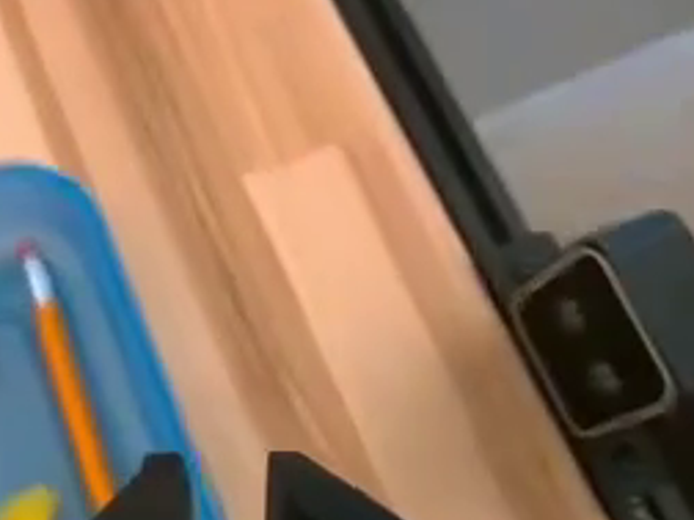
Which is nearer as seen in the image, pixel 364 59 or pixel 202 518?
pixel 202 518

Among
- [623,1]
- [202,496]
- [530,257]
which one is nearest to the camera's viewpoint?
[202,496]

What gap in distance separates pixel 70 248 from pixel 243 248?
5.2 cm

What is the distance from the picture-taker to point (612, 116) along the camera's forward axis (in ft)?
1.796

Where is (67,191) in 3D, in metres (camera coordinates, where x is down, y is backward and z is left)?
(-0.021, -0.257, 0.083)

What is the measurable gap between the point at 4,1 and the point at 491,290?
18.0cm

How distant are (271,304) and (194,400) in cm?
3.7

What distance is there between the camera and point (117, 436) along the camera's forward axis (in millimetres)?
238

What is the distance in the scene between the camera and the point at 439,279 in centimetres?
27.9

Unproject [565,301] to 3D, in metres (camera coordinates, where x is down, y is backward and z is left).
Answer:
(0.011, -0.244, -0.054)

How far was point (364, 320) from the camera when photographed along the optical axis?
26.8 cm

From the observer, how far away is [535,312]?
256 millimetres

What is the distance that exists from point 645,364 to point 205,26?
0.553 feet

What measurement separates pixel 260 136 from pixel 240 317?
0.199 ft

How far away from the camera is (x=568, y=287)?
0.241 metres

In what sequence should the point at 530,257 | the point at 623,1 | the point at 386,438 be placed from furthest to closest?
the point at 623,1, the point at 530,257, the point at 386,438

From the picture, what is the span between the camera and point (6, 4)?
0.933 feet

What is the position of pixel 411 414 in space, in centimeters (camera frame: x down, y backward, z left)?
(4.4, -26.0, -1.7)

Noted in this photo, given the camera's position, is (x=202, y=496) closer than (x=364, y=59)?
Yes

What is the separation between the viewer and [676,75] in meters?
0.558

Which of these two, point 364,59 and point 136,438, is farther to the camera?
point 364,59

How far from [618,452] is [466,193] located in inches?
3.43

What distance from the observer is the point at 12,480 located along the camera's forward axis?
0.744ft
